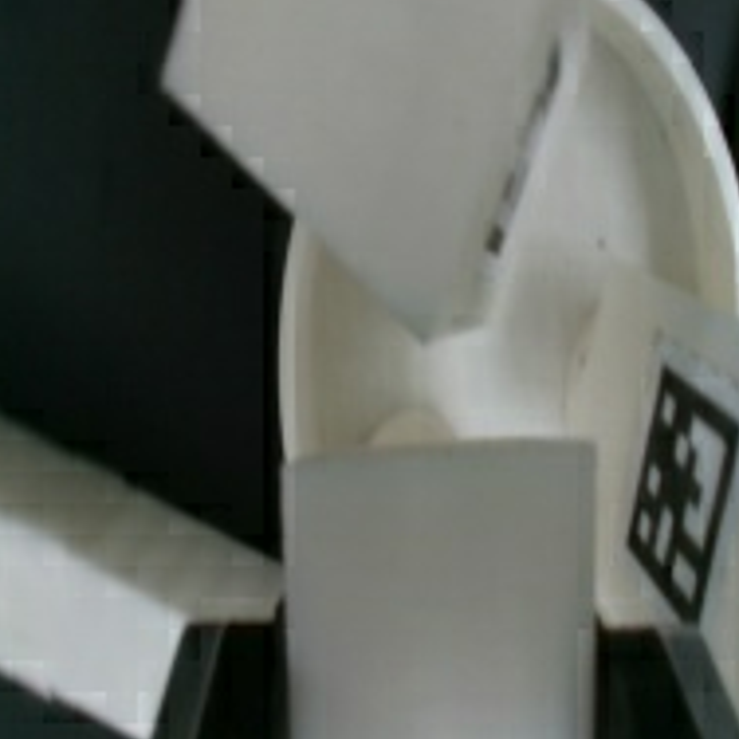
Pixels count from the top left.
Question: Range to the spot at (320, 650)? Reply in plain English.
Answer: Somewhere near 7.6 centimeters.

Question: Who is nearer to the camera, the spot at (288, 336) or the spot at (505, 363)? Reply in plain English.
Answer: The spot at (288, 336) is nearer the lens.

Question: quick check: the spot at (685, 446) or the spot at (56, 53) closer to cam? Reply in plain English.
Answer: It's the spot at (685, 446).

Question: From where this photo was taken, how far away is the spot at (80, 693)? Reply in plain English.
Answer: Its depth is about 15.4 centimeters.

